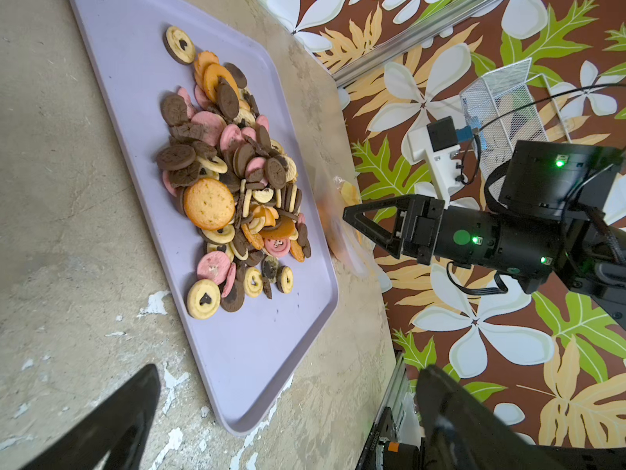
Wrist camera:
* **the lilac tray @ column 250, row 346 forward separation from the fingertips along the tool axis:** 12.3 cm
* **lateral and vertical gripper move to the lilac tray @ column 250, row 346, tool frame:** left: 4.1 cm, down: 12.5 cm
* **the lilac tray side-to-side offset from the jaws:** left: 4.1 cm
